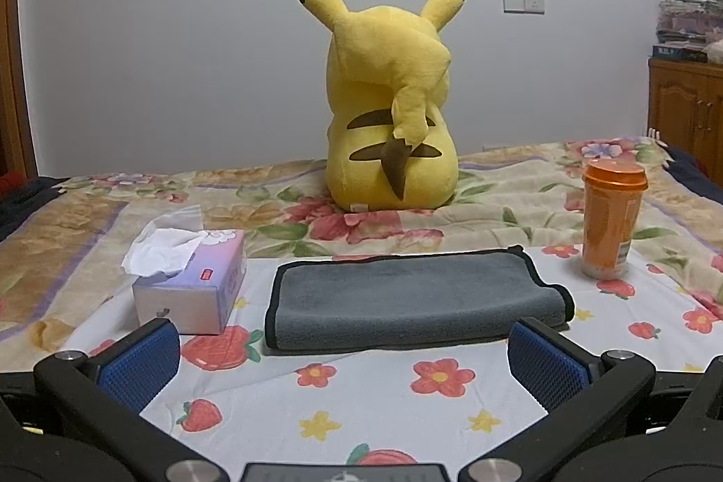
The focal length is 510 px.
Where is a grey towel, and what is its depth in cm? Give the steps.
Position in the image: (447, 298)
Edges: (268, 309), (567, 290)
Size in pixels = √((567 − 268)² + (309 − 290)²) = 300 px
Actual size ≈ 30.0 cm
Distance from the camera = focal length × actual size / size in pixels = 510 × 30.0 / 300 = 51.0 cm
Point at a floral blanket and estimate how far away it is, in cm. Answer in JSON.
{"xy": [39, 285], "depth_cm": 58.4}
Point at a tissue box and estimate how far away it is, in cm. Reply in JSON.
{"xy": [196, 298], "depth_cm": 47.5}
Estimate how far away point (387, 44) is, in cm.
79.0
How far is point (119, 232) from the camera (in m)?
0.783
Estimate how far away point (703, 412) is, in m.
0.065
